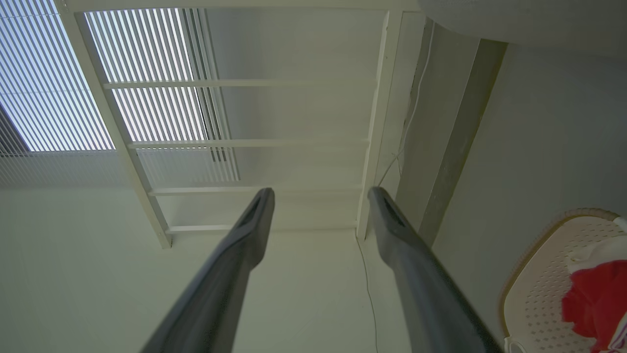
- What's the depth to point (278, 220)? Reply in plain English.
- I'd estimate 1.03 m.
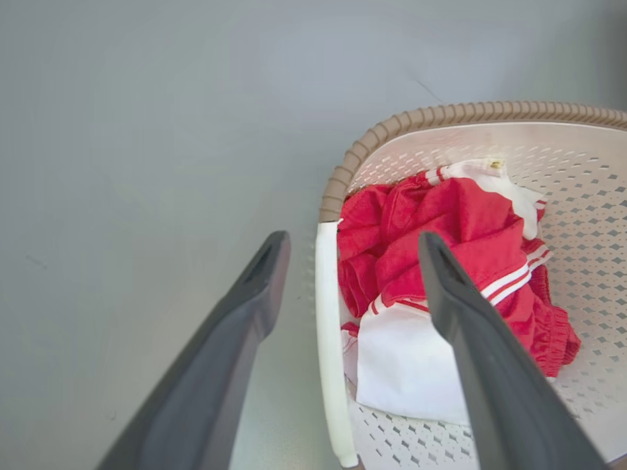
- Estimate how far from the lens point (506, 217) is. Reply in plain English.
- 0.21 m.
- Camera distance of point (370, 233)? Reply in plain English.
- About 0.23 m.
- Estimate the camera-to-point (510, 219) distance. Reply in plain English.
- Around 0.21 m.
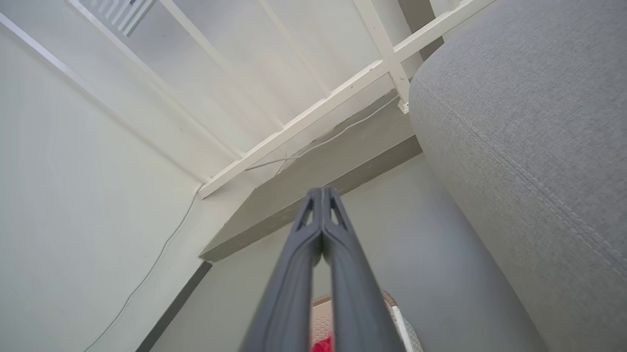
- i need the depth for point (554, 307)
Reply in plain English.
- It's roughly 0.18 m from the lens.
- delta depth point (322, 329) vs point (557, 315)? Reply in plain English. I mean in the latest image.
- Point (322, 329) sits 0.26 m further back.
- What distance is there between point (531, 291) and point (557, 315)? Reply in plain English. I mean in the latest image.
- 0.03 m or so.
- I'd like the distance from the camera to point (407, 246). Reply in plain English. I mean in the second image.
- I'd say 0.21 m.
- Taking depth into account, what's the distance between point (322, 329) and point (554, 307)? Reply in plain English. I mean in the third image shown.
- 0.36 m or so.
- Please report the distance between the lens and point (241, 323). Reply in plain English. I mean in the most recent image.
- Depth: 0.69 m.
